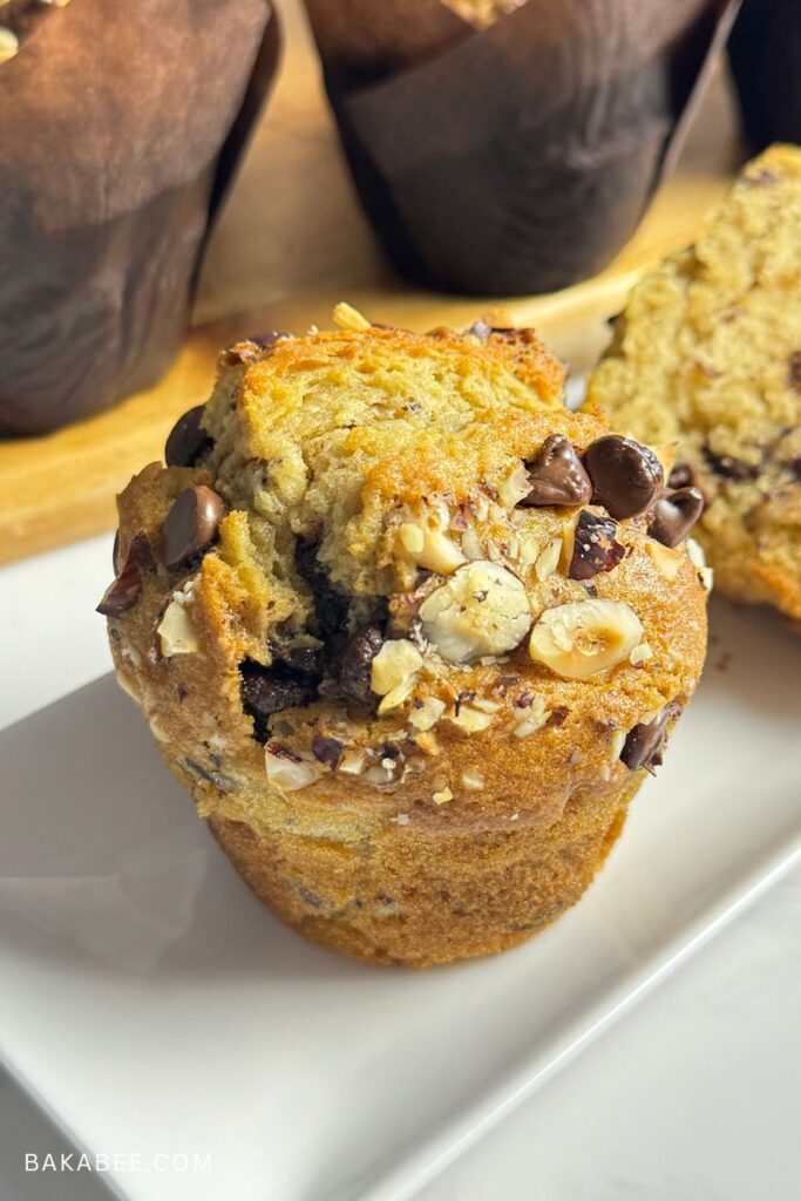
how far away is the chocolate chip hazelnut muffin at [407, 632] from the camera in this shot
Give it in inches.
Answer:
9.1in
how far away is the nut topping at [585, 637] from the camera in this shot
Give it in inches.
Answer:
9.3in
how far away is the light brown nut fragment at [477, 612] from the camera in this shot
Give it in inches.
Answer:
9.2in
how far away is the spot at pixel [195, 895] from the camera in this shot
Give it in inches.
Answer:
10.6in
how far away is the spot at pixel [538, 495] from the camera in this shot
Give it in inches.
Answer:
9.5in
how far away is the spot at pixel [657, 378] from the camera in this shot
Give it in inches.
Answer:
12.8in
